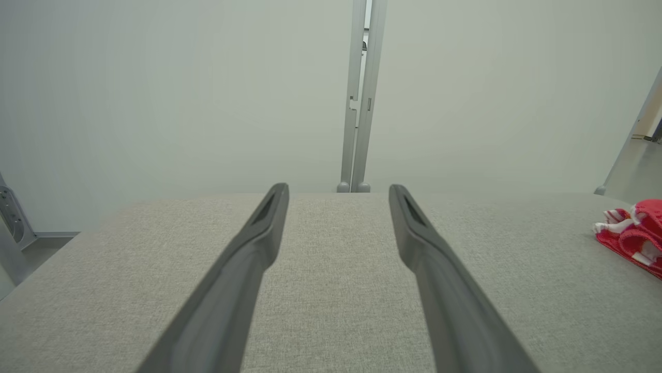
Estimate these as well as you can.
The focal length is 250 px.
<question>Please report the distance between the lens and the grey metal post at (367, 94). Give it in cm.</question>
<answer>69.7 centimetres</answer>
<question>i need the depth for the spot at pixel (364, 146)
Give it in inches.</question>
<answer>30.0 inches</answer>
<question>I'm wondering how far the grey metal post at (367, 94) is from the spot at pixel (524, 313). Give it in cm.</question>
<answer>58.8 centimetres</answer>
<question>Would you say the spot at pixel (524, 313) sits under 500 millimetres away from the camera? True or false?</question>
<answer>true</answer>
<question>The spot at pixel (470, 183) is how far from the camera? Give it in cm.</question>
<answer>85.3 centimetres</answer>
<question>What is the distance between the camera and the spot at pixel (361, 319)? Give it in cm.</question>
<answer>23.8 centimetres</answer>
